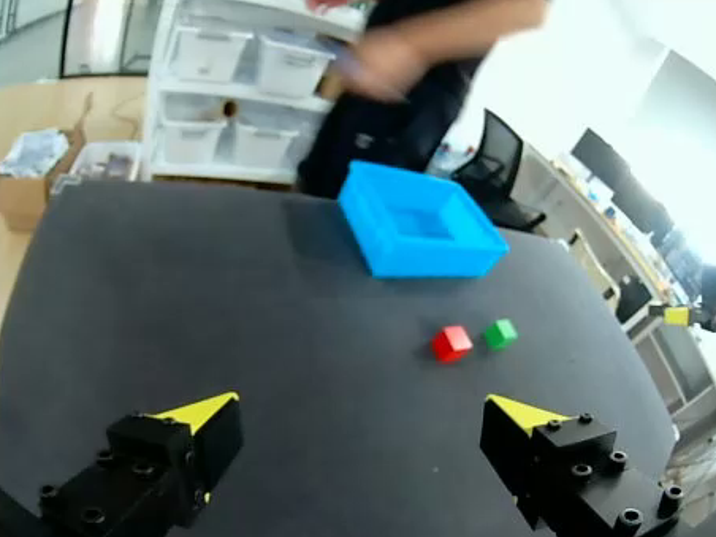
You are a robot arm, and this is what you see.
From where this photo was taken, how far away is the surface at column 586, row 70? A rough figure will do.
Answer: 81 inches
What distance separates the surface at column 278, row 108 from the camera? A rough figure will do.
Answer: 59 inches
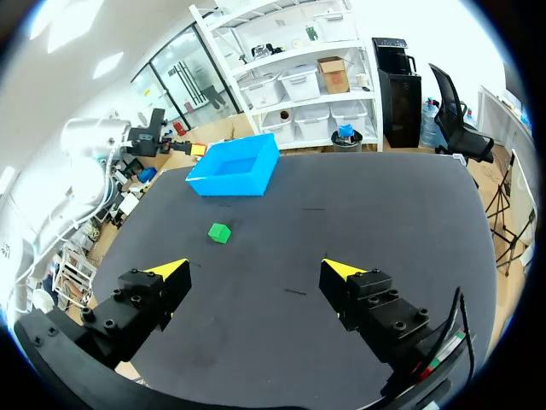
From where this photo was taken, how far away is the surface at column 400, row 275? A rough figure will do.
Answer: 8 inches
What distance separates the surface at column 299, row 176 from the camera? A rough figure will do.
Answer: 16 inches
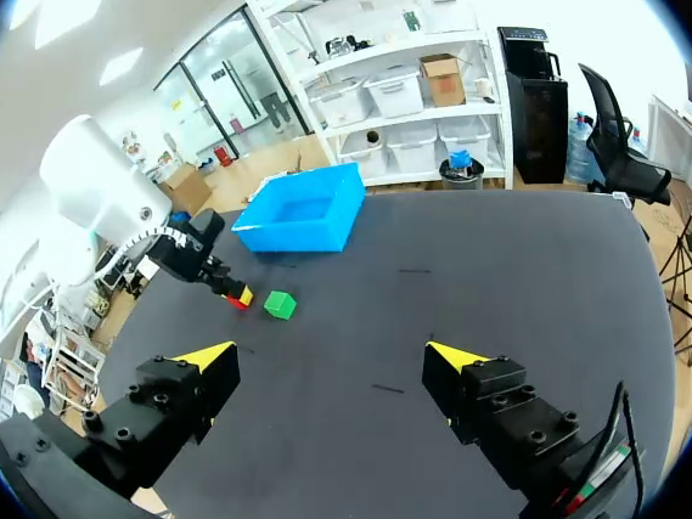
From where this photo was taken, how far away is the surface at column 279, row 365? A rough figure will do.
Answer: 12 inches
What distance separates the surface at column 519, row 333 from the camera? A rough figure will do.
Answer: 9 inches
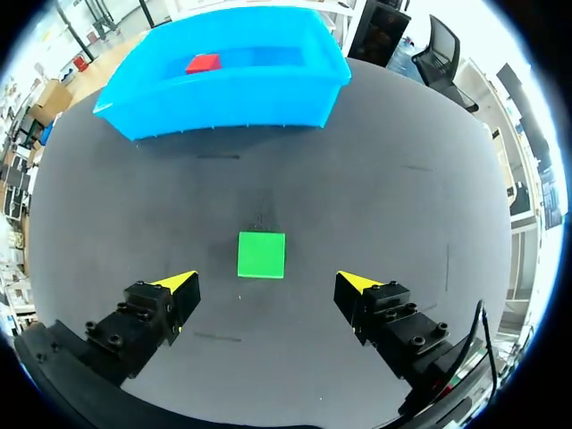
From where this photo was taken, how far away is the surface at column 143, row 91? A rough figure will do.
Answer: 4 inches
What distance separates the surface at column 379, row 125 from the camera? A rough figure will do.
Answer: 7 inches
